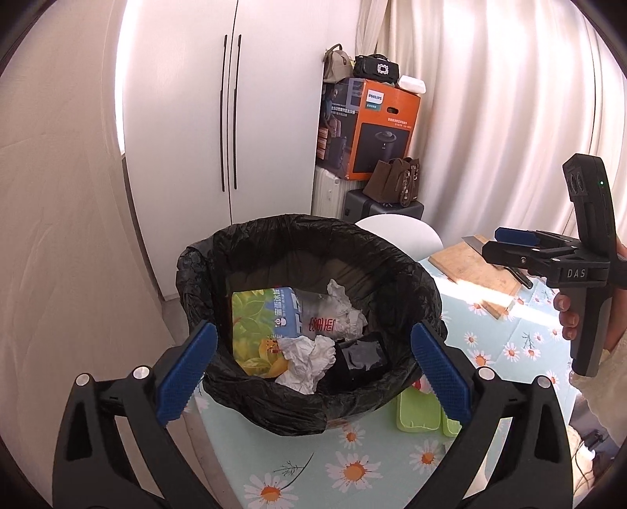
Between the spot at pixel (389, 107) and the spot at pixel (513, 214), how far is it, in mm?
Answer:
About 785 millimetres.
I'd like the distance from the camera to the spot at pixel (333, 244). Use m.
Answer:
About 0.328 metres.
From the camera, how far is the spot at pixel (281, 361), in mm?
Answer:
About 246 millimetres.
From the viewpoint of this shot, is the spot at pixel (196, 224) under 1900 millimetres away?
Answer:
Yes.
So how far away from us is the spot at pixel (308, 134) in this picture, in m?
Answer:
About 1.189 metres.
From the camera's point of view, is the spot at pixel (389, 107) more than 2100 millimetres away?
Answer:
No.
